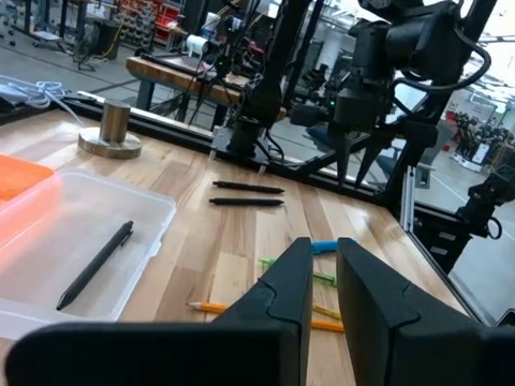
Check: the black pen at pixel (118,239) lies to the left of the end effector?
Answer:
Yes.
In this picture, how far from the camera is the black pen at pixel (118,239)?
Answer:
Roughly 36.4 centimeters.
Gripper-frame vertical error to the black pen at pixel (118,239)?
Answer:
Down: 11.2 centimeters.
